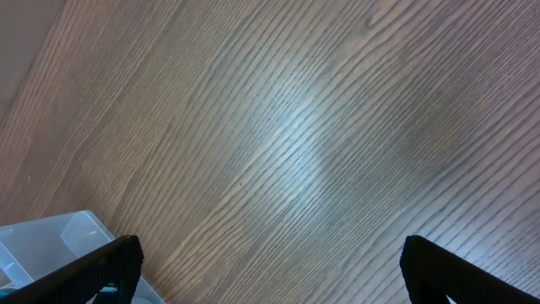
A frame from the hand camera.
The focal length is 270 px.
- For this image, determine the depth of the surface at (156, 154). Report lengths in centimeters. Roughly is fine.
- Depth: 39cm.
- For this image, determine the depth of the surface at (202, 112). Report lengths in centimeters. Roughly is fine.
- Depth: 36cm.
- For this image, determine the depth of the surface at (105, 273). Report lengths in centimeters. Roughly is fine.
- Depth: 8cm.
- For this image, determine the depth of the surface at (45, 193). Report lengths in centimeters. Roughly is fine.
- Depth: 47cm.
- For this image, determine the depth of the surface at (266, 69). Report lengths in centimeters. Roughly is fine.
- Depth: 33cm.
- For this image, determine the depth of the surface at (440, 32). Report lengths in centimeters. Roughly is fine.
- Depth: 28cm.
